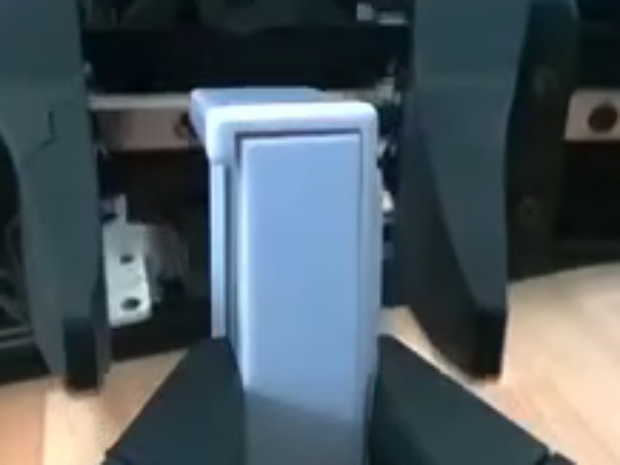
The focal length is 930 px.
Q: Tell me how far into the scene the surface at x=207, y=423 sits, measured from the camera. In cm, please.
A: 8.1 cm.
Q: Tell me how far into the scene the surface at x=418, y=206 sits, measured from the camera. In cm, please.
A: 13.3 cm.
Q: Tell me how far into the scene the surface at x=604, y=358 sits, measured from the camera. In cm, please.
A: 41.5 cm.
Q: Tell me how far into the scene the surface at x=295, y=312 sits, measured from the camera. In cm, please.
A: 8.7 cm.
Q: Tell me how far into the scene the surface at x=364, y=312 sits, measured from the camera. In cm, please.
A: 8.9 cm.
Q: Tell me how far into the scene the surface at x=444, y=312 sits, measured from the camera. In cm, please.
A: 12.4 cm.
